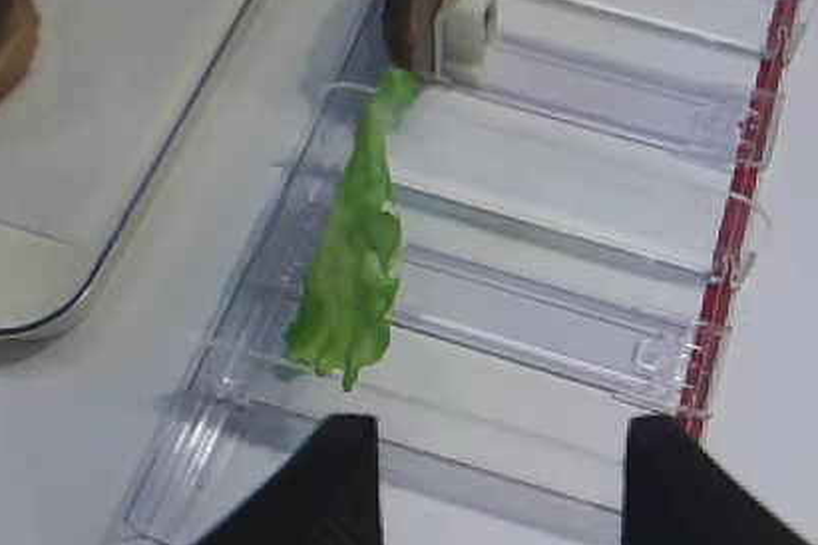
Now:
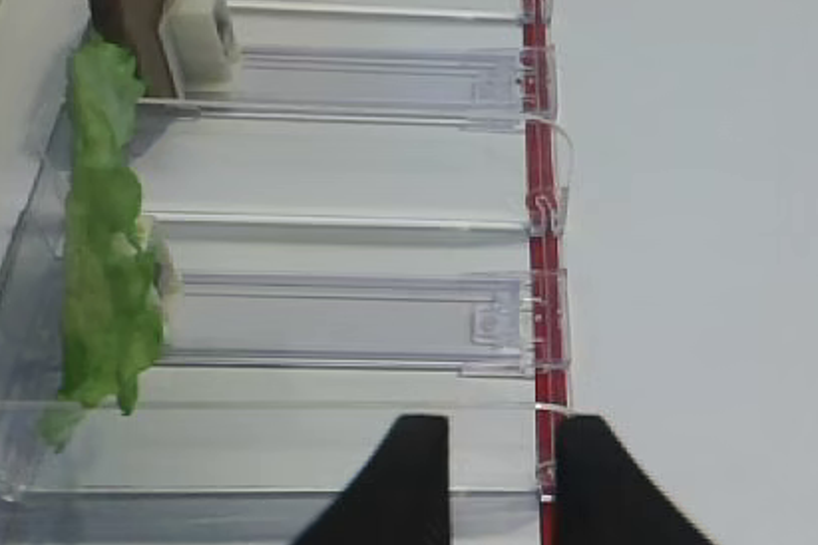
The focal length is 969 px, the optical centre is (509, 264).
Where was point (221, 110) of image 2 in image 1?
[469, 88]
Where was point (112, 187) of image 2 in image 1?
[377, 221]
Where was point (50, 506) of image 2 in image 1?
[267, 415]
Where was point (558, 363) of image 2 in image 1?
[699, 412]
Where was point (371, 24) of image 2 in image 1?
[620, 28]
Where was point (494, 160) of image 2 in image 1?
[696, 194]
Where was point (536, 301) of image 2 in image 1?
[696, 349]
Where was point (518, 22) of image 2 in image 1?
[758, 56]
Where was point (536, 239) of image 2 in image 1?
[713, 287]
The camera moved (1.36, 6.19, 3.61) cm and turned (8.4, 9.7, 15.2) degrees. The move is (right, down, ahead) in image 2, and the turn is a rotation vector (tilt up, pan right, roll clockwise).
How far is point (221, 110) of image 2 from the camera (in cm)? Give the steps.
Match in image 1: (469, 88)
Lens distortion: small
Corrected for the turn = (469, 88) rotated by (-8.4, -9.7, -15.2) degrees = (279, 267)
Disparity in y = 267 - 110 = 157 px
Pixels from centre = 267 - 264 = 3 px
Depth = (focal length × move down - pixels from centre × move ahead) / disparity = (969 × 6.19 - 3 × 3.61) / 157 = (5998.11 - 10.83) / 157 = 5987.28 / 157 = 38.1 cm
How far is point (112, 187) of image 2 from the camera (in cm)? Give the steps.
Match in image 1: (377, 221)
Lens distortion: small
Corrected for the turn = (377, 221) rotated by (-8.4, -9.7, -15.2) degrees = (217, 424)
Disparity in y = 424 - 187 = 237 px
Pixels from centre = 424 - 264 = 160 px
Depth = (focal length × move down - pixels from centre × move ahead) / disparity = (969 × 6.19 - 160 × 3.61) / 237 = (5998.11 - 577.6) / 237 = 5420.51 / 237 = 22.9 cm
